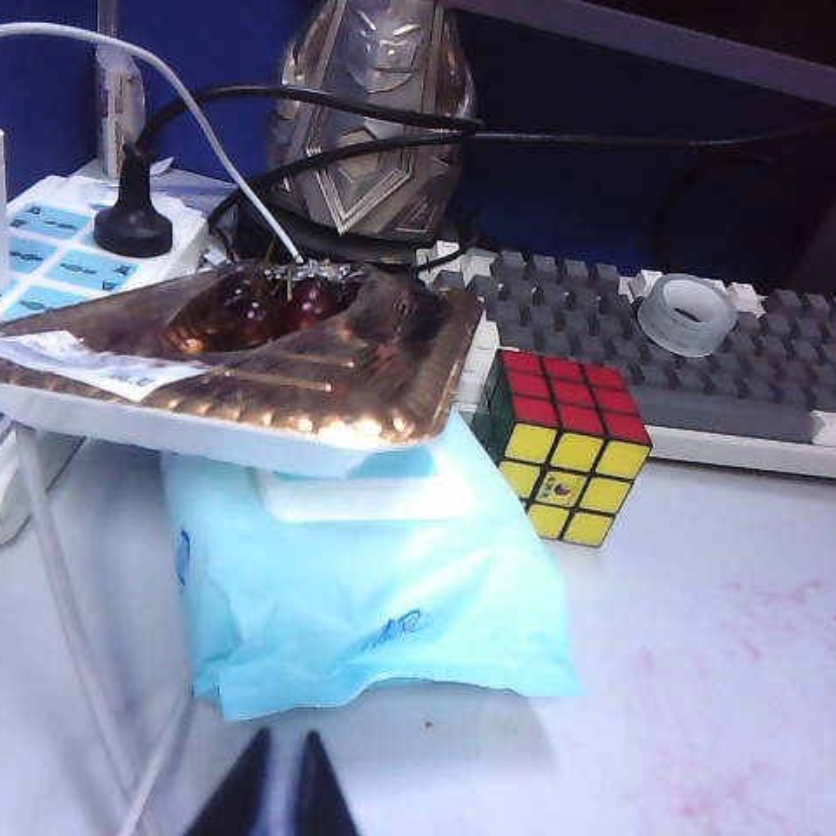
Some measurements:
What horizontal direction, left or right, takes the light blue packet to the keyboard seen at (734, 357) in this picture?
right
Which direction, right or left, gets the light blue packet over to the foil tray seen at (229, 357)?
left
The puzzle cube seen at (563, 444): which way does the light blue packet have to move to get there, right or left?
right
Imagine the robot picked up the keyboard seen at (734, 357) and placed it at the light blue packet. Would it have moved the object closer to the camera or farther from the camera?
closer
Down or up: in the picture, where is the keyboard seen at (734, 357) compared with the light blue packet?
up
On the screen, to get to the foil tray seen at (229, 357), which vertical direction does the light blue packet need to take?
up
